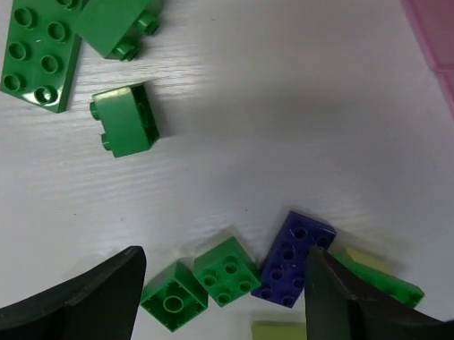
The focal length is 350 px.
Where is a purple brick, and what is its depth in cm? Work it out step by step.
Position in the image: (298, 259)
Edge pixels: (272, 302), (314, 219)
Span in pixels = √((314 - 272)² + (302 - 219)²) = 93 px
Actual span ≈ 6.4 cm
Distance = focal length · actual span / span in pixels = 350 · 6.4 / 93 = 24.1 cm
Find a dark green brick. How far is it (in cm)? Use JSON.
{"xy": [383, 281], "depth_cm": 21.0}
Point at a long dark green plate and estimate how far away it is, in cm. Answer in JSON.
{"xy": [40, 53], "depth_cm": 17.5}
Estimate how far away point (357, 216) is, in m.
0.225
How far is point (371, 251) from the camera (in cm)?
23.6
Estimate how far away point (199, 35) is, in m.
0.182
